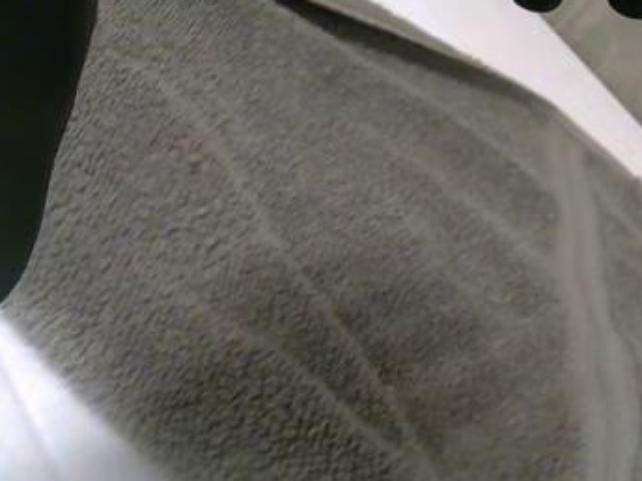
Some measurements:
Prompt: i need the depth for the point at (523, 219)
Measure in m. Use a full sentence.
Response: The camera is separated from the point at (523, 219) by 0.37 m.

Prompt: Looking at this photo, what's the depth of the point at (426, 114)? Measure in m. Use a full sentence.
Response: In this image, the depth of the point at (426, 114) is roughly 0.39 m.

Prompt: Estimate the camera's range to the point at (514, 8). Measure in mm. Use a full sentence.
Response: The distance from the camera to the point at (514, 8) is 625 mm.

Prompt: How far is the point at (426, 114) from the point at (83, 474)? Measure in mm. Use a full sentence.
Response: The distance separating the point at (426, 114) and the point at (83, 474) is roughly 257 mm.

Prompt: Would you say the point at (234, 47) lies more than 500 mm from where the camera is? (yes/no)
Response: no

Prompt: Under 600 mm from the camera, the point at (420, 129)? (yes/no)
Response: yes

